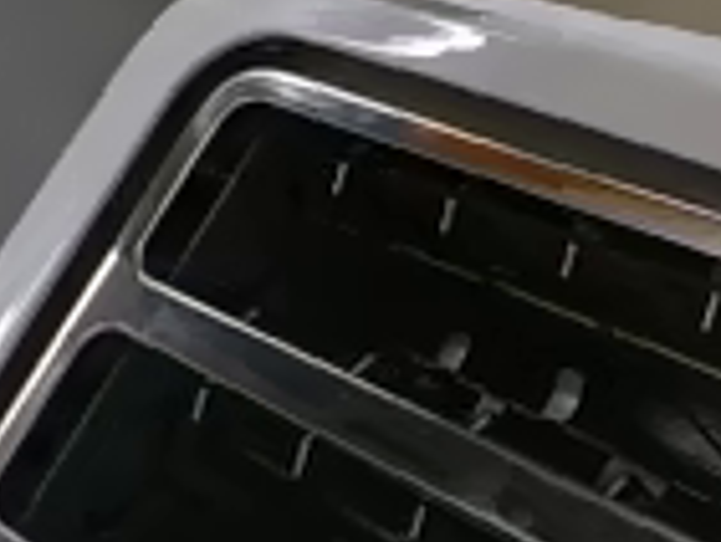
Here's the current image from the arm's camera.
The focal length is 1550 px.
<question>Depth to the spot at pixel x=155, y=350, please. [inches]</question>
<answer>It's 10.4 inches away.</answer>
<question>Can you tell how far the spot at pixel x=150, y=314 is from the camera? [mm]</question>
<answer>It's roughly 265 millimetres from the lens.</answer>
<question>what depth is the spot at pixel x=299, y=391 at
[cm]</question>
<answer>It's about 24.6 centimetres away.</answer>
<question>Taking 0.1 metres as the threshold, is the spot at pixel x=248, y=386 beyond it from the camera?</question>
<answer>Yes</answer>
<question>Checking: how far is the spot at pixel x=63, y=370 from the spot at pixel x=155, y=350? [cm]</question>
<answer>1.8 centimetres</answer>
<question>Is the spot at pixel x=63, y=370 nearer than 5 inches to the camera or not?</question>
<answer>No</answer>
